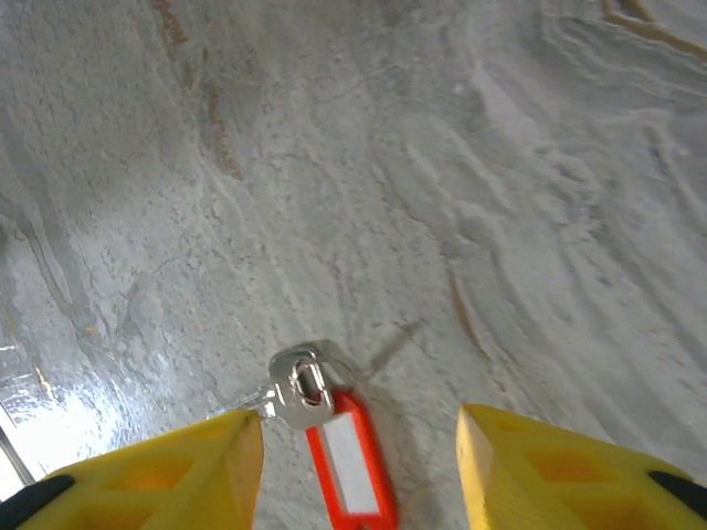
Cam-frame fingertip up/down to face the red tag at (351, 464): down
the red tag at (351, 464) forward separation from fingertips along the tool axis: 2.2 cm
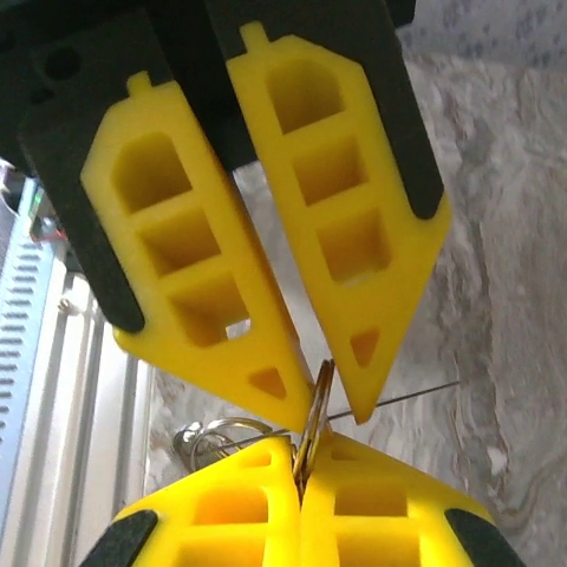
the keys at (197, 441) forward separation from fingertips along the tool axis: 20.0 cm
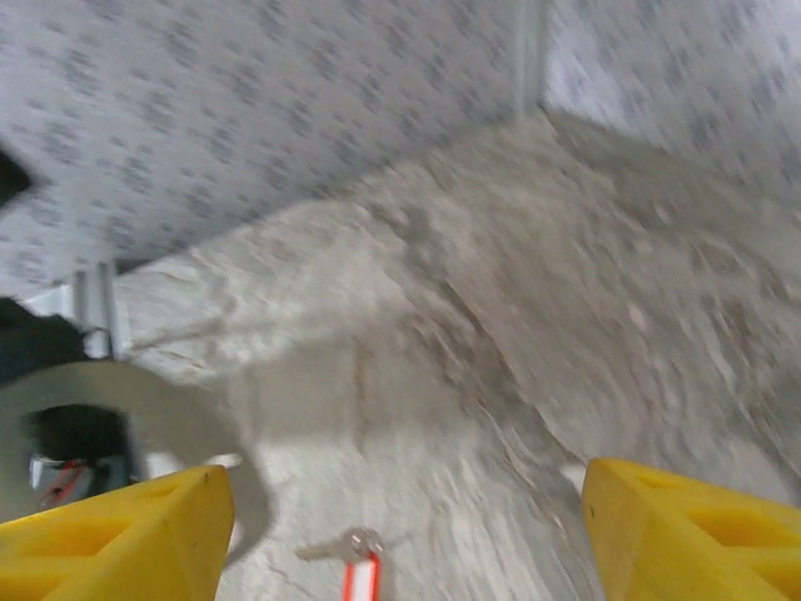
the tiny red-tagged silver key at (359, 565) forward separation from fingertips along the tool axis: 15.3 cm
